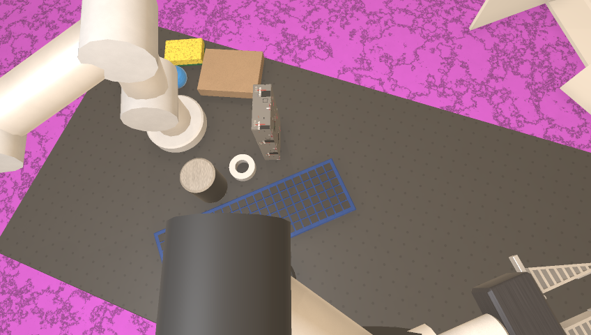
is the can seen at (203,180) further away than 1500 mm from cam
A. No
B. Yes

A

What distance is the box seen at (230,72) from the camera at?
A. 2407 mm
B. 1446 mm
C. 868 mm

C

Work out how far the spot at pixel (414,19) is from the camera's viewpoint.
A. 1690 mm
B. 3353 mm
C. 852 mm
D. 6652 mm

A

Compare the depth of the spot at pixel (60,227) and the spot at pixel (149,34); which is closer to the camera?
A. the spot at pixel (149,34)
B. the spot at pixel (60,227)

A

In this image, which is closer: the spot at pixel (221,322) or the spot at pixel (270,206)?
A. the spot at pixel (270,206)
B. the spot at pixel (221,322)

B

